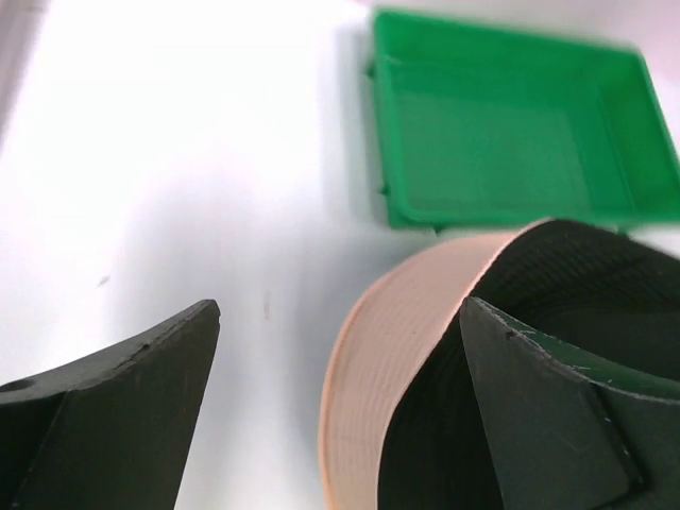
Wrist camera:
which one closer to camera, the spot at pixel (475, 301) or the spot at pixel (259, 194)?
the spot at pixel (475, 301)
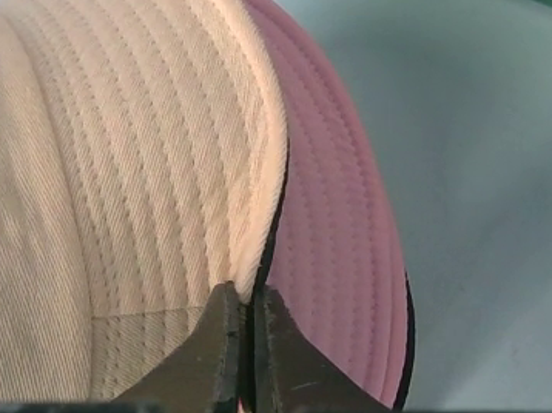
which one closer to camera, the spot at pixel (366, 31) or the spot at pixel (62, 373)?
the spot at pixel (62, 373)
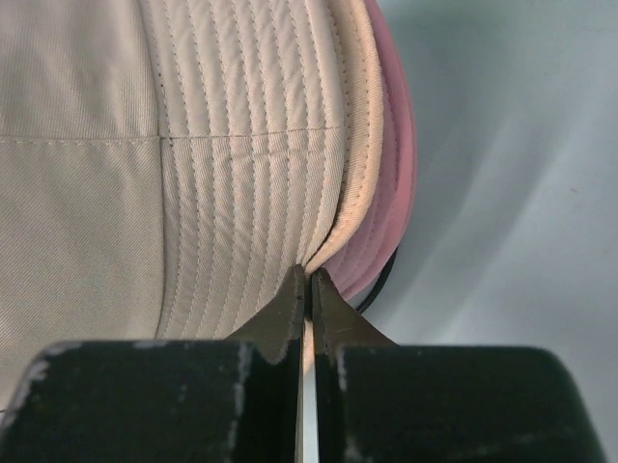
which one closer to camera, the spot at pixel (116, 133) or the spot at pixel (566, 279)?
the spot at pixel (116, 133)
